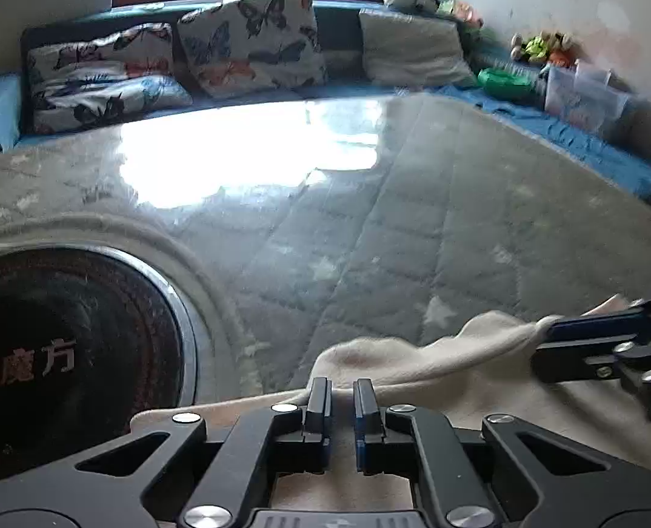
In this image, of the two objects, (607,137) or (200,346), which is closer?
(200,346)

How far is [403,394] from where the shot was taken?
176 millimetres

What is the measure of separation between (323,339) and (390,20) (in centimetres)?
218.9

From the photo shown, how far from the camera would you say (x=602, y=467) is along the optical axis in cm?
6.6

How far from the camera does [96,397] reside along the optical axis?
0.614 feet

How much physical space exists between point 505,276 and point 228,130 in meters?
0.32

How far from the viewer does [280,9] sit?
1.73 meters

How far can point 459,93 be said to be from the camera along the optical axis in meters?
1.91

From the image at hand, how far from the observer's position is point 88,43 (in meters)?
1.43

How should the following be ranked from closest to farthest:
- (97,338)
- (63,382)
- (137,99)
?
1. (63,382)
2. (97,338)
3. (137,99)

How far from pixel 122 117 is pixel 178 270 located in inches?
54.63

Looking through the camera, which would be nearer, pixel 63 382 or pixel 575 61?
pixel 63 382

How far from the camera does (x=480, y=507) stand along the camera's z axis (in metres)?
0.06

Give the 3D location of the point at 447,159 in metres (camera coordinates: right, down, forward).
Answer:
(0.124, -0.108, 0.440)

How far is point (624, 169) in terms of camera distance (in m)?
1.39

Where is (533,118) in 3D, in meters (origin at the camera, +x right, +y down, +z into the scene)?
(0.908, -0.645, 1.748)

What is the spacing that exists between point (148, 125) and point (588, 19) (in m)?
2.23

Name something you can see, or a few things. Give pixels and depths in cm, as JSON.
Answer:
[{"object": "round black heater plate", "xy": [16, 369], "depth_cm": 19.1}, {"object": "cream garment", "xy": [416, 363], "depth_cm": 18.9}, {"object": "grey quilted table", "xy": [398, 217], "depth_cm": 33.4}]
